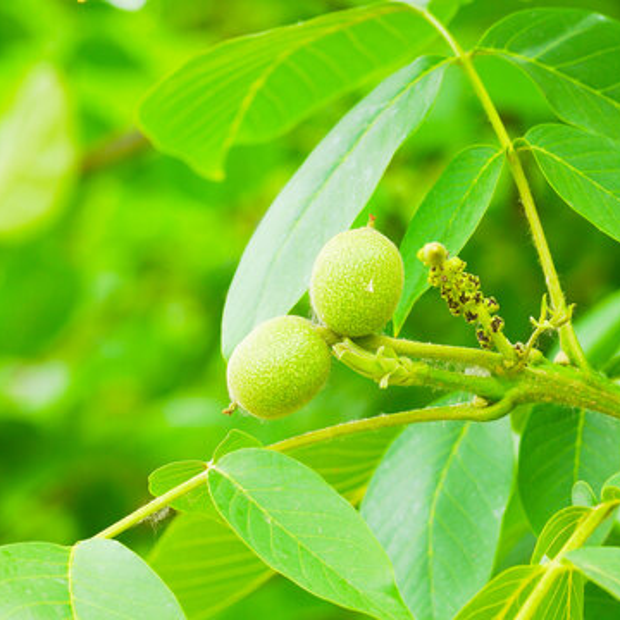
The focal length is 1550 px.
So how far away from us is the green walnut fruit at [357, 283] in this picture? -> Close to 491 mm.
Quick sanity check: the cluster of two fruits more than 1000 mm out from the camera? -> No.
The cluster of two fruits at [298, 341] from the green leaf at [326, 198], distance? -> About 70 mm apart.
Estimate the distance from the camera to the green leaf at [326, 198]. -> Its depth is about 546 mm.
